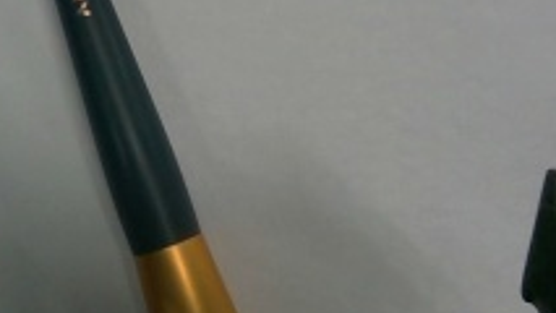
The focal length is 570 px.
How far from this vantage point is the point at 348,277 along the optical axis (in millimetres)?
145

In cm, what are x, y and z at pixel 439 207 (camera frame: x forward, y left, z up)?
(14.9, -3.9, -1.3)

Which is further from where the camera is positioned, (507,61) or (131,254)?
(507,61)

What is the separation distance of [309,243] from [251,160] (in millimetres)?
25

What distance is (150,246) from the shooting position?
0.122 metres

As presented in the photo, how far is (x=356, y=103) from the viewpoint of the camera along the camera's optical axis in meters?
0.146

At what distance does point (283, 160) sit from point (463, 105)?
0.154ft

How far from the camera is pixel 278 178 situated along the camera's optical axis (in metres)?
0.143

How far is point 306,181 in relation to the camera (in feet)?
0.472

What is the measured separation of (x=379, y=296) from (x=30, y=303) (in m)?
0.087

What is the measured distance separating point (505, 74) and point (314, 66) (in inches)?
1.88

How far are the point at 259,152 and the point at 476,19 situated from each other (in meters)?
0.064

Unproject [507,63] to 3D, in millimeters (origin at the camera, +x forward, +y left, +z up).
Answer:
(152, -56, 23)

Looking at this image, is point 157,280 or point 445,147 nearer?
point 157,280

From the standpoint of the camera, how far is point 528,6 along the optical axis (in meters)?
0.153

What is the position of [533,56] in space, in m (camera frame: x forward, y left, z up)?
(0.153, -0.063, 0.025)

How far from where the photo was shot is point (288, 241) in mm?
143

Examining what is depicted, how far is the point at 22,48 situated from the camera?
0.134 metres

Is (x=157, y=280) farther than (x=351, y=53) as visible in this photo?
No

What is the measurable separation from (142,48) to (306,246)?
6.4 cm

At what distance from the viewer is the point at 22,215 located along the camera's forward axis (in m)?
0.133
